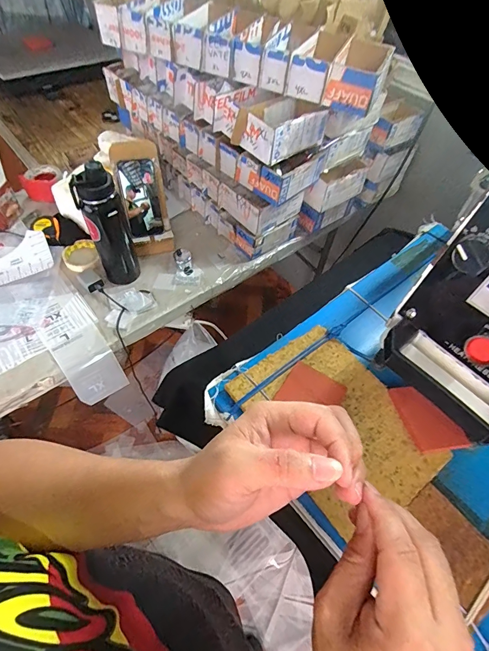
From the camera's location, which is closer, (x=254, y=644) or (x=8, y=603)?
(x=8, y=603)

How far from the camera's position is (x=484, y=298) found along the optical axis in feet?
0.967

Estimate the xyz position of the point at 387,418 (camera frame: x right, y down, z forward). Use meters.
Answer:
(0.190, 0.124, 0.486)

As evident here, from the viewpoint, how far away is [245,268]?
91.7 centimetres

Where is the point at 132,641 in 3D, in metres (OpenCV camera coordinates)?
(-0.078, 0.220, 0.254)

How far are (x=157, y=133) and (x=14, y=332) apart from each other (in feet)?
2.007

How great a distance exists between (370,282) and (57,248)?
74.7 cm

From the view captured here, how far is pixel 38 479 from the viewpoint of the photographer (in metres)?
0.281

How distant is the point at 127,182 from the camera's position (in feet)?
2.671

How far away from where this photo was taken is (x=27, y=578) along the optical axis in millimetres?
207

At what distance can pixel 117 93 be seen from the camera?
3.234ft

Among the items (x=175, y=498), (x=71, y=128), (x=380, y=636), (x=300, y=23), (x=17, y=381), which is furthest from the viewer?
(x=71, y=128)

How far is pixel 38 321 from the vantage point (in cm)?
78.6

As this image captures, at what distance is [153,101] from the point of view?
2.931 ft

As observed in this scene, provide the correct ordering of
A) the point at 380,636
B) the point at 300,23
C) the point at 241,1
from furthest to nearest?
the point at 241,1
the point at 300,23
the point at 380,636

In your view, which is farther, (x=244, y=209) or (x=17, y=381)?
(x=244, y=209)

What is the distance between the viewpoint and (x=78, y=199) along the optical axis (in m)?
0.693

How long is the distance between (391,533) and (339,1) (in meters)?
1.084

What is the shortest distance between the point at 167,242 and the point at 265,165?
309 mm

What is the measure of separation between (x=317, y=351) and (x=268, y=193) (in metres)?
0.439

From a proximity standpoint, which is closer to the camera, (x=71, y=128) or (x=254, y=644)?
(x=254, y=644)

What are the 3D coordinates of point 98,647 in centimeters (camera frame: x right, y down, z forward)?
(-8.7, 19.2, 21.8)

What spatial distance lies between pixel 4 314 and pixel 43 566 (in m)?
0.719
